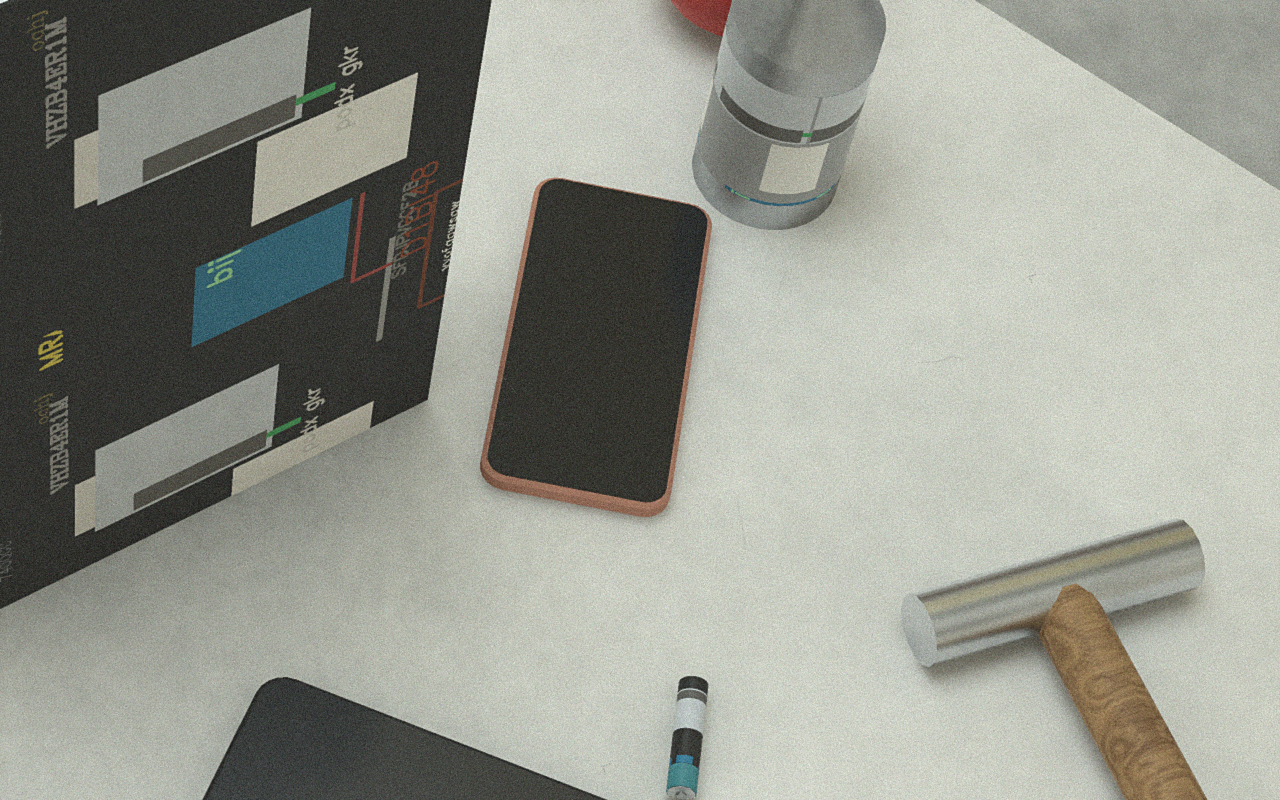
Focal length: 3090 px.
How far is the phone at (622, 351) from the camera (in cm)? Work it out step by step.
Actual size ~ 6.9 cm
Opposite edges: (507, 329), (690, 365)
Apparent size = sqrt((690 - 507)**2 + (365 - 329)**2) = 187 px
Depth = focal length * actual size / apparent size = 3090 * 6.9 / 187 = 114.0 cm
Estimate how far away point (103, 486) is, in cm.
104.0
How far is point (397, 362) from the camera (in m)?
1.100
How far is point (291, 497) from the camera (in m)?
1.104
